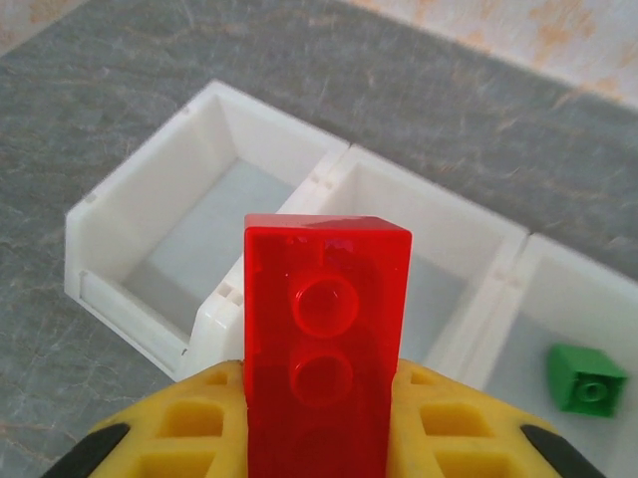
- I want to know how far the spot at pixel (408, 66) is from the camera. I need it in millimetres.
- 406 millimetres
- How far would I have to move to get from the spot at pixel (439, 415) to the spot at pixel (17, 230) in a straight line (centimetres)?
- 38.2 centimetres
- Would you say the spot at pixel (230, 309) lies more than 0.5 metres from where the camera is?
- no
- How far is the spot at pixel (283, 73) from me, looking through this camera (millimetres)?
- 407 millimetres
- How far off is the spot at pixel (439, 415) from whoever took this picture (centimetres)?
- 7.0 centimetres
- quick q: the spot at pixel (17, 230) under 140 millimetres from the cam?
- no
